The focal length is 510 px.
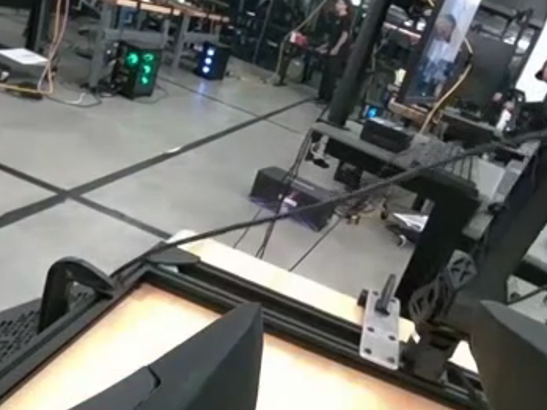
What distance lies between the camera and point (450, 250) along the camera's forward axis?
111.2cm

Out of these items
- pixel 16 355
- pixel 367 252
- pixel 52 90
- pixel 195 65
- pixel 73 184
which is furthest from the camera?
pixel 195 65

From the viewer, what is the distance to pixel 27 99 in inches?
145.02

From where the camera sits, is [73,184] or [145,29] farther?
[145,29]

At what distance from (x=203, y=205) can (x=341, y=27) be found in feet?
9.492

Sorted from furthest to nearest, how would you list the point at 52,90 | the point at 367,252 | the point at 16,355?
1. the point at 52,90
2. the point at 367,252
3. the point at 16,355

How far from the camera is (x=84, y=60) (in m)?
4.694

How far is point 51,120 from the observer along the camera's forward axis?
347.7 centimetres

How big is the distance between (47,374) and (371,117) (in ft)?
3.139

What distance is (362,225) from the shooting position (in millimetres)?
3493

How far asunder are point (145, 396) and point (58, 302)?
54.5 centimetres

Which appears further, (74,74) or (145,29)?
(145,29)

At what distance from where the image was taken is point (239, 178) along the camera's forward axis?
11.726 ft

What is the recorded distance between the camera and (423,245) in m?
1.139

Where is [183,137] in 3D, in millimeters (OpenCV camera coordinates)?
(-681, -513, 4010)

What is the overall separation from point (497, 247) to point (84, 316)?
1.417ft

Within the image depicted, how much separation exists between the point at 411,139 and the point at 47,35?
386.8 cm

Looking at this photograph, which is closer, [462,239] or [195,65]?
[462,239]

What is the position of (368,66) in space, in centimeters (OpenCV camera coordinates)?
(23.3, -33.4, 123.5)

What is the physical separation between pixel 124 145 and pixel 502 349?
356.2cm

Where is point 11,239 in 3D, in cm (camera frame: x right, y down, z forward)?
(-104.7, 14.3, 213.5)

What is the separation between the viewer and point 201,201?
3020mm

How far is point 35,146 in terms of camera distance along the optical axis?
9.888 ft
